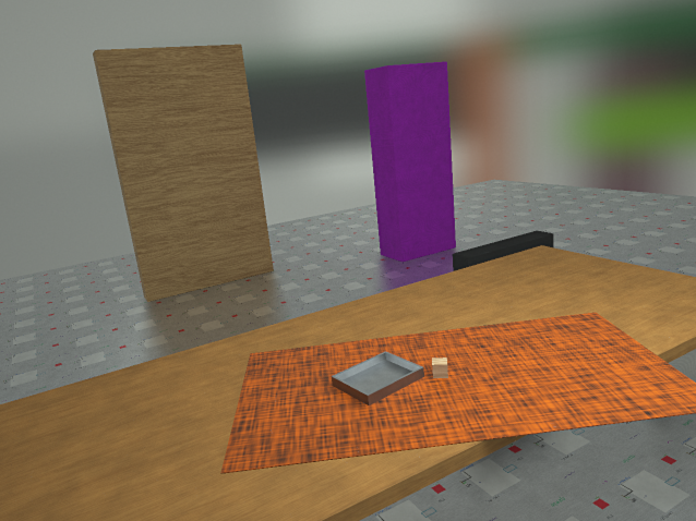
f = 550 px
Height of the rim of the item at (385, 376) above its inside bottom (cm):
1.4 centimetres
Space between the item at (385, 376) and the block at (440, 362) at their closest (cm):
1.4 centimetres
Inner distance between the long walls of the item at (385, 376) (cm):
8.6 centimetres
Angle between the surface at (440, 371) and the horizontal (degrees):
90°
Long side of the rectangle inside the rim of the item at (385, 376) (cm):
11.4 centimetres
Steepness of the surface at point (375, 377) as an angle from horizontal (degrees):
0°
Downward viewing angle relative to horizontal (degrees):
16°
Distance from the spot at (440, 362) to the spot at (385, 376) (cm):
9.4 centimetres
